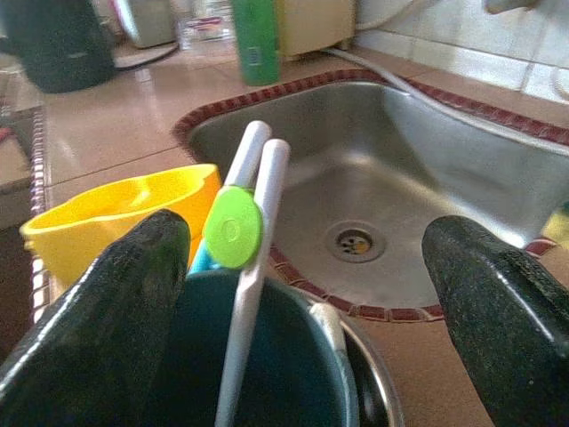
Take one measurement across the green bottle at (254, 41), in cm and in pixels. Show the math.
Real size ≈ 5.5 cm
Edge pixels: (237, 43), (275, 39)
Apparent size = √((275 - 237)² + (43 - 39)²) = 38 px
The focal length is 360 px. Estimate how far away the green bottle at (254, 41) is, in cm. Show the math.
Depth = focal length × real size / apparent size = 360 × 5.5 / 38 = 52.1 cm
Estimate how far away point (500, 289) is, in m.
0.067
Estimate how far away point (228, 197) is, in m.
0.125
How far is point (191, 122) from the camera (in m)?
0.469
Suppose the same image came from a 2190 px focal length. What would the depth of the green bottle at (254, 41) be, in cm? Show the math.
Depth = focal length × real size / apparent size = 2190 × 5.5 / 38 = 317.0 cm
